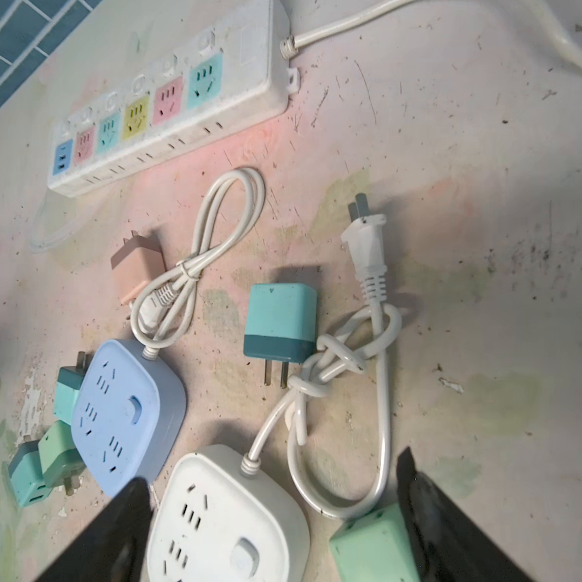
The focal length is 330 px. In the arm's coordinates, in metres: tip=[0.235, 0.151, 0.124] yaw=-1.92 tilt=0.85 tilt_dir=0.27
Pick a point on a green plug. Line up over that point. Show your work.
Green plug: at (282, 304)
Spot straight below the gripper: (378, 433)
Gap right in the picture ≈ -0.048 m
Gap up in the picture ≈ 0.071 m
Picture right, in the arm's axes = (cos(yaw), sin(yaw)) = (cos(-1.92), sin(-1.92)) = (-0.342, -0.940)
Picture up, in the arm's axes = (-sin(yaw), cos(yaw)) = (0.940, -0.342)
Move = gap right · picture right + gap up · picture up = -0.048 · (-0.342, -0.940) + 0.071 · (0.940, -0.342) = (0.083, 0.021) m
Goal = tip + move = (0.235, 0.151) + (0.083, 0.021) = (0.318, 0.172) m
Length of the move = √(0.083² + 0.021²) = 0.086 m
Lined up before the move (within 0.02 m)? 0.086 ≥ 0.02, so no
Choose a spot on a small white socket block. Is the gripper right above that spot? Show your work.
Small white socket block: at (231, 530)
Spot straight below the gripper: (378, 433)
Gap right in the picture ≈ -0.083 m
Gap up in the picture ≈ -0.056 m
Picture right, in the arm's axes = (cos(yaw), sin(yaw)) = (cos(-1.92), sin(-1.92)) = (-0.342, -0.940)
Picture up, in the arm's axes = (-sin(yaw), cos(yaw)) = (0.940, -0.342)
Move = gap right · picture right + gap up · picture up = -0.083 · (-0.342, -0.940) + (-0.056) · (0.940, -0.342) = (-0.024, 0.097) m
Goal = tip + move = (0.235, 0.151) + (-0.024, 0.097) = (0.211, 0.248) m
Length of the move = √((-0.024)² + 0.097²) = 0.100 m
Lined up (within 0.02 m)? 0.100 ≥ 0.02, so no
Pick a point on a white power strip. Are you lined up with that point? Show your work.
White power strip: at (221, 86)
Spot straight below the gripper: (378, 433)
Gap right in the picture ≈ -0.096 m
Gap up in the picture ≈ 0.234 m
Picture right, in the arm's axes = (cos(yaw), sin(yaw)) = (cos(-1.92), sin(-1.92)) = (-0.342, -0.940)
Picture up, in the arm's axes = (-sin(yaw), cos(yaw)) = (0.940, -0.342)
Move = gap right · picture right + gap up · picture up = -0.096 · (-0.342, -0.940) + 0.234 · (0.940, -0.342) = (0.253, 0.010) m
Goal = tip + move = (0.235, 0.151) + (0.253, 0.010) = (0.488, 0.161) m
Length of the move = √(0.253² + 0.010²) = 0.253 m
Lined up (within 0.02 m)? 0.253 ≥ 0.02, so no
